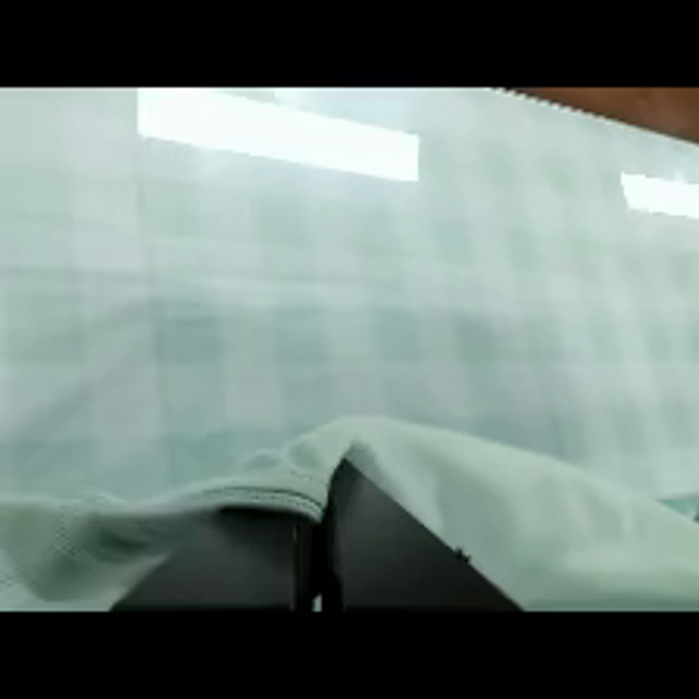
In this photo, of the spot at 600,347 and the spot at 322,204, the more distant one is the spot at 600,347.
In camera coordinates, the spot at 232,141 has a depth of 478mm.
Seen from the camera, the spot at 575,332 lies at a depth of 625mm.
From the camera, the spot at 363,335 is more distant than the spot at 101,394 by 106mm.
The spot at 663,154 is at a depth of 785mm.
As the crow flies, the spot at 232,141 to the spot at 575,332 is 327mm.
